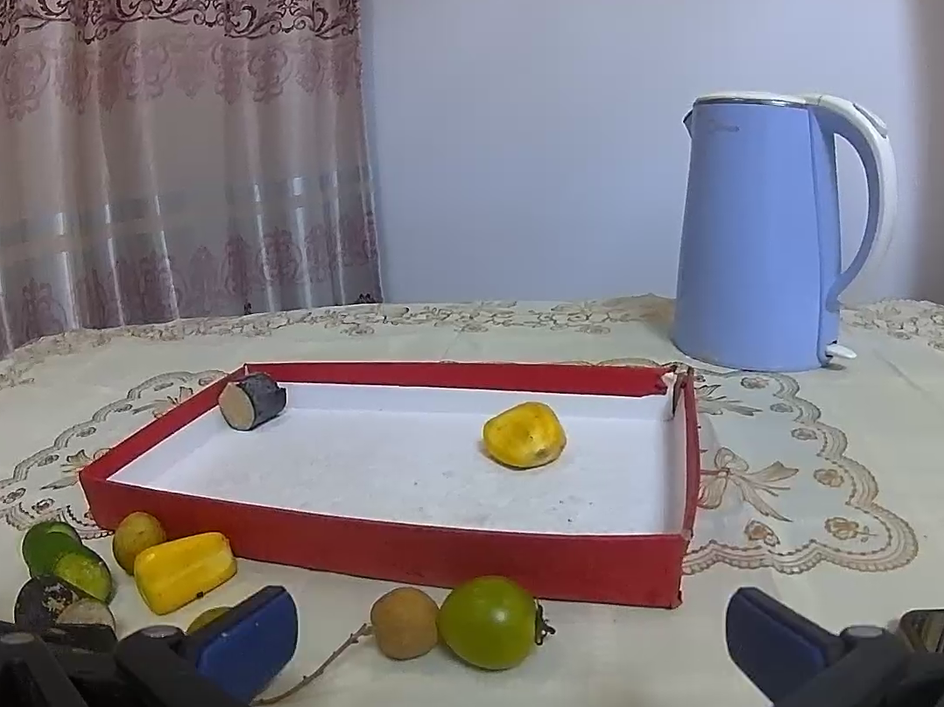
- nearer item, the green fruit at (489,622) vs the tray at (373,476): The green fruit.
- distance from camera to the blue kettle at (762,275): 19 inches.
